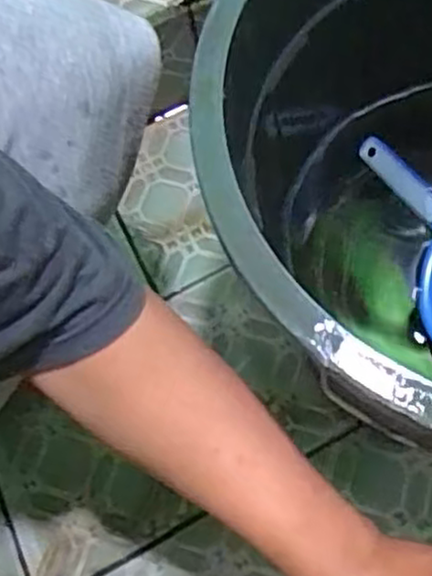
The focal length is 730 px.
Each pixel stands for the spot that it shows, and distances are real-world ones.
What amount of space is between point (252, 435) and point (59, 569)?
0.341 meters

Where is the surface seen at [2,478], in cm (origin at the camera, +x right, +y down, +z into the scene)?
(-19.8, 17.6, 73.3)

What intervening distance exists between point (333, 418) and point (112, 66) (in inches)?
16.27

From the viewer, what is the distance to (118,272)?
0.414 meters

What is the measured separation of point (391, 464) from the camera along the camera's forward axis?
2.243 ft

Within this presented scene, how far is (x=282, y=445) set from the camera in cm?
44.0

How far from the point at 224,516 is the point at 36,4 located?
0.315 metres

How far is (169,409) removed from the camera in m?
0.420

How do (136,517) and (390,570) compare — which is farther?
(136,517)

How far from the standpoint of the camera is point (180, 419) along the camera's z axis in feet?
1.381

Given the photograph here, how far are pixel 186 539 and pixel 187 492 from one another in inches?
10.88

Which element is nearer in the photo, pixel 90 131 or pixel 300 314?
pixel 300 314

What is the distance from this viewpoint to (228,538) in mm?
680

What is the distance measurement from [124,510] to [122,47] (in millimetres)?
437

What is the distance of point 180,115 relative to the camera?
33.66 inches

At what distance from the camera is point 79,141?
436 mm

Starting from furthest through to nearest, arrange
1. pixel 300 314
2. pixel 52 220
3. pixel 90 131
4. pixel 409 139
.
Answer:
pixel 409 139, pixel 90 131, pixel 52 220, pixel 300 314

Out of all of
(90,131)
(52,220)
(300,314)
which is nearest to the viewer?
(300,314)

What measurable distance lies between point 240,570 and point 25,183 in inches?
16.67

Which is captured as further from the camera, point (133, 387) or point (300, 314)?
point (133, 387)

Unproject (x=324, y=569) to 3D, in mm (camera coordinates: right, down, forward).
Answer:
(62, 156, 422)

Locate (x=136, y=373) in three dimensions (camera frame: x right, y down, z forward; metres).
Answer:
(-0.043, 0.046, 0.417)

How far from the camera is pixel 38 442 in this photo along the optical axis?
74.0cm
